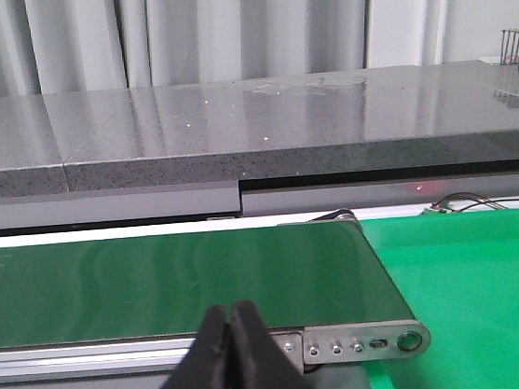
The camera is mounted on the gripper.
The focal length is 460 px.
Tell me the sideways offset of the green tray at <457, 266> relative to the end effector. 22.8cm to the right
Tell me how far into the scene the green tray at <457, 266> sits, measured from the camera. 46.7cm
